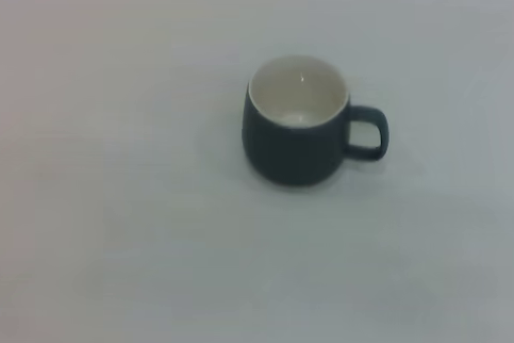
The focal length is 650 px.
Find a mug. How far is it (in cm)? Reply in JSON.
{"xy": [299, 113], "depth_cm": 58.0}
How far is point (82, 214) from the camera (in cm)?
54.5
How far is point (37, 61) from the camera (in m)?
0.62
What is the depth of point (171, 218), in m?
0.55
